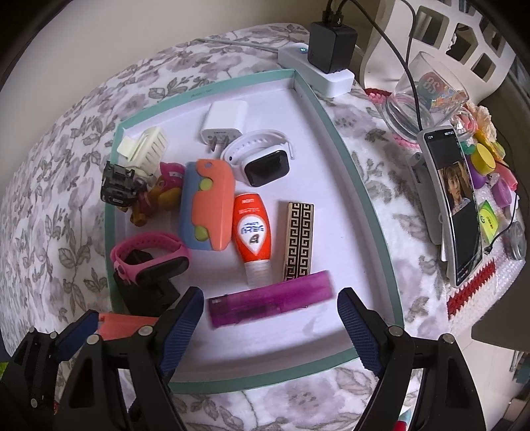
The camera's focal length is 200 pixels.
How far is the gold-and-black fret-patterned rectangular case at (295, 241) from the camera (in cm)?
15.6
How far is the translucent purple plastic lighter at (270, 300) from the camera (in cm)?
11.2
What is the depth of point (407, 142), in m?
0.212
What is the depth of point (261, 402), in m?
0.138
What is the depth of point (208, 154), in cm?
19.1
